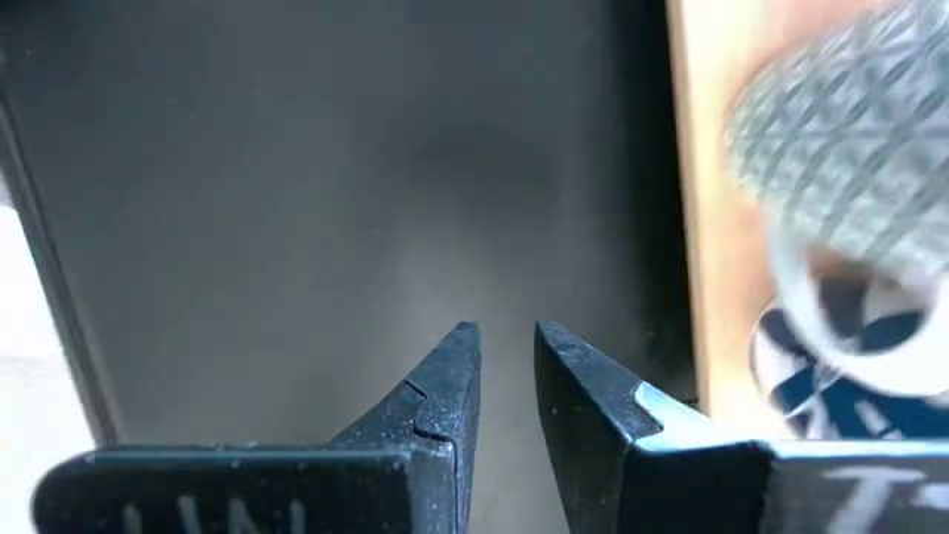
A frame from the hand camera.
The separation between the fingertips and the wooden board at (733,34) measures 153 mm.
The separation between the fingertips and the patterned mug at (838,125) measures 101 mm.
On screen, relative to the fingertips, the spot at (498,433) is lower.
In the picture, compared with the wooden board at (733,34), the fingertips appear lower.
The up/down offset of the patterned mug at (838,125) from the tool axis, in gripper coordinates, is 47 mm up.
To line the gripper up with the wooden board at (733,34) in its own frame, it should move 87 mm right and 75 mm up.
